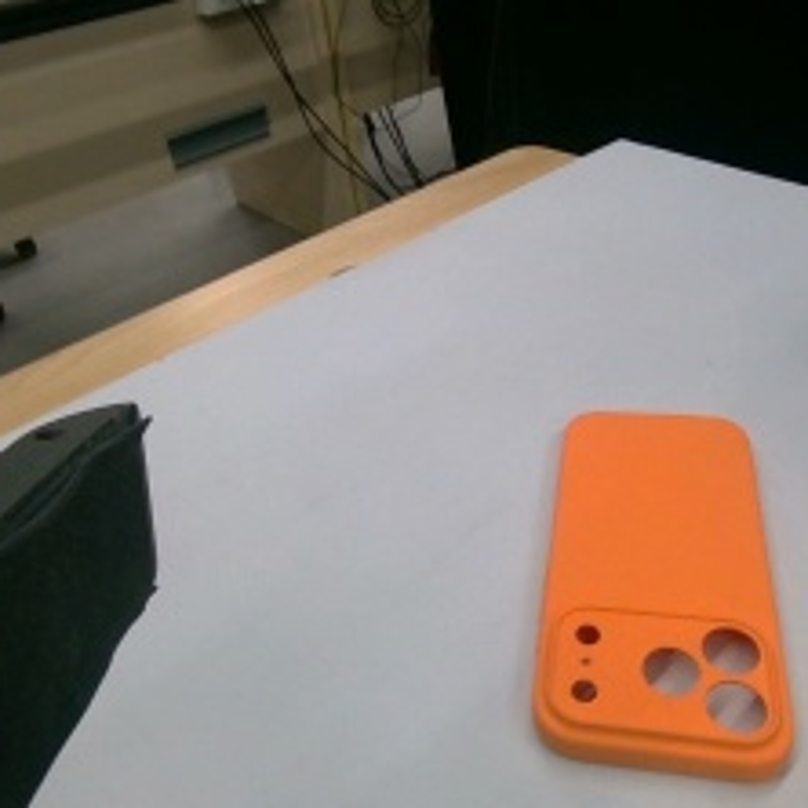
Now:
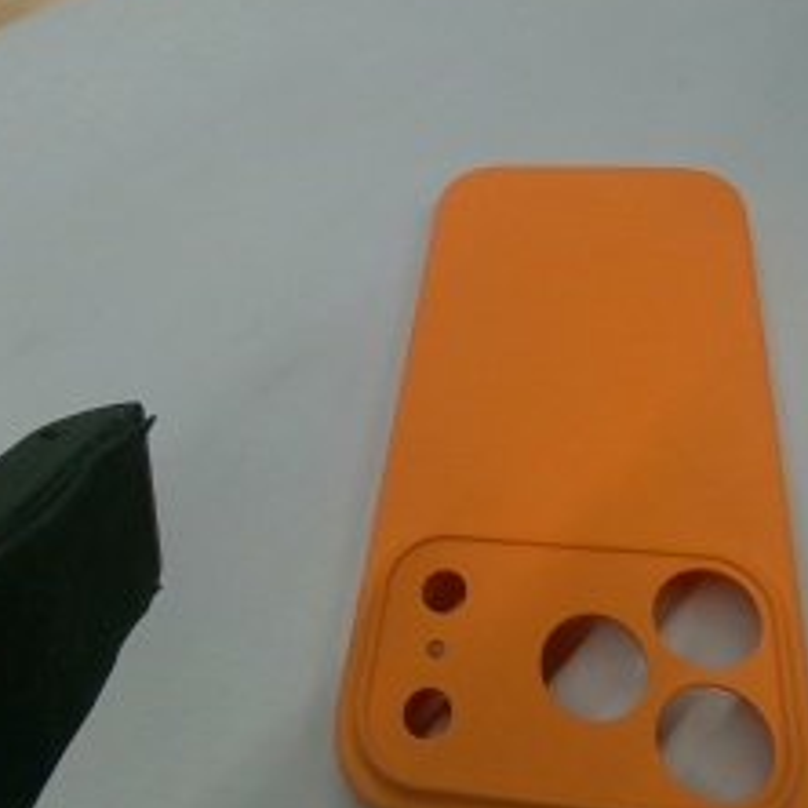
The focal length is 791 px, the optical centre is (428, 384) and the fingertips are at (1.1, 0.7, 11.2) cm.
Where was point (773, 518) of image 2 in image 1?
[766, 603]
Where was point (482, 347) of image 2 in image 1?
[598, 510]
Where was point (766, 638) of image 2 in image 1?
[762, 661]
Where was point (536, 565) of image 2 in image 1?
[637, 623]
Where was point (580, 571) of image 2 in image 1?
[661, 626]
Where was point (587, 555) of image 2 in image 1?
[664, 618]
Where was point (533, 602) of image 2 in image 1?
[636, 640]
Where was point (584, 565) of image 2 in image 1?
[662, 623]
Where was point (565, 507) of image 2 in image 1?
[651, 595]
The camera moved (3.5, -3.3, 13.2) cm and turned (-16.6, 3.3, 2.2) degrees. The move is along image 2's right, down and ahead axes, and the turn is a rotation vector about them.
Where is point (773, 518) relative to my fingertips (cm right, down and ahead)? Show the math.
Match in image 1: (766, 603)
Lens distortion: small
With the camera's turn undone = (766, 603) rotated by (16.6, -3.3, -2.2) degrees = (706, 355)
Disparity in y = 355 - 518 = -163 px
Pixels from centre = 355 - 384 = -29 px
Depth = (focal length * move down - pixels from centre * move ahead) / disparity = (791 * (-3.3) - (-29) * 13.2) / (-163) = (-2610.3 - (-382.8)) / (-163) = -2227.5 / (-163) = 13.7 cm
Right of the camera = (x - centre x) * depth / focal length = (773 - 428) * 13.7 / 791 = 6.0 cm
Down from the camera = (y - centre y) * depth / focal length = (518 - 384) * 13.7 / 791 = 2.3 cm
From the fingertips = (right, down, depth) - fingertips = (6.0, 2.3, 13.7) - (1.1, 0.7, 11.2) = (4.9, 1.6, 2.5) cm
If I closed now, would that point be between the fingertips? no
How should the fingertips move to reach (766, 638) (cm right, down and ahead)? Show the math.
Match in image 1: (762, 661)
Lens distortion: small
With the camera's turn undone = (762, 661) rotated by (16.6, -3.3, -2.2) degrees = (699, 407)
Disparity in y = 407 - 638 = -231 px
Pixels from centre = 407 - 384 = 23 px
Depth = (focal length * move down - pixels from centre * move ahead) / disparity = (791 * (-3.3) - 23 * 13.2) / (-231) = (-2610.3 - 303.6) / (-231) = -2913.9 / (-231) = 12.6 cm
Right of the camera = (x - centre x) * depth / focal length = (766 - 428) * 12.6 / 791 = 5.4 cm
Down from the camera = (y - centre y) * depth / focal length = (638 - 384) * 12.6 / 791 = 4.0 cm
From the fingertips = (right, down, depth) - fingertips = (5.4, 4.0, 12.6) - (1.1, 0.7, 11.2) = (4.3, 3.3, 1.4) cm
If I closed now, would that point be between the fingertips? no
